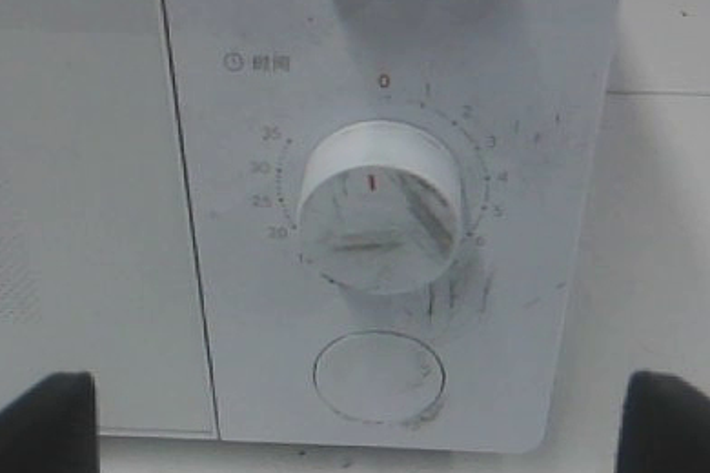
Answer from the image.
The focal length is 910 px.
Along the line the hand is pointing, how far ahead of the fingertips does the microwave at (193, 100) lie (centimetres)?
9.7 centimetres.
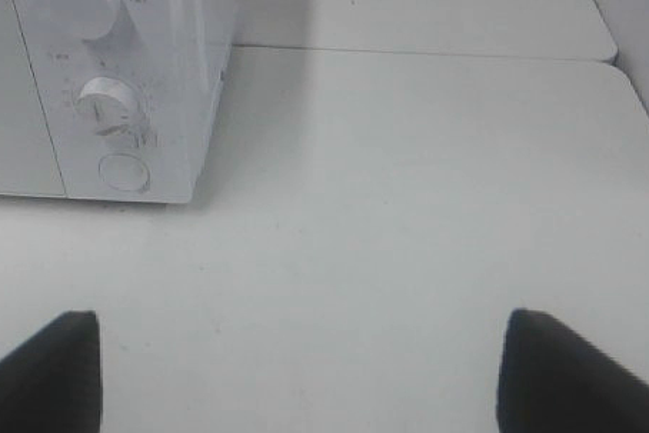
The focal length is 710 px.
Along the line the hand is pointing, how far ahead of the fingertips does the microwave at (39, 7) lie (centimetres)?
33.4 centimetres.
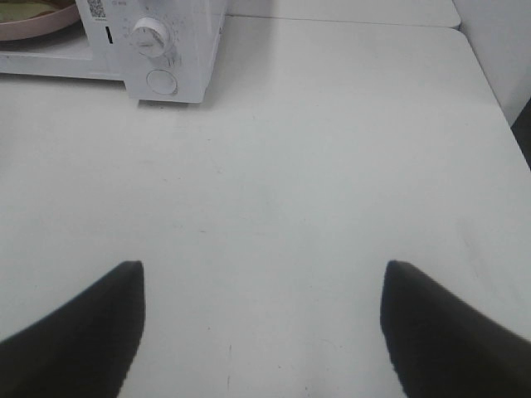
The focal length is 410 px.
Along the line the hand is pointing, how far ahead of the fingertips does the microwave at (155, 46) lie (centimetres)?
36.4 centimetres.
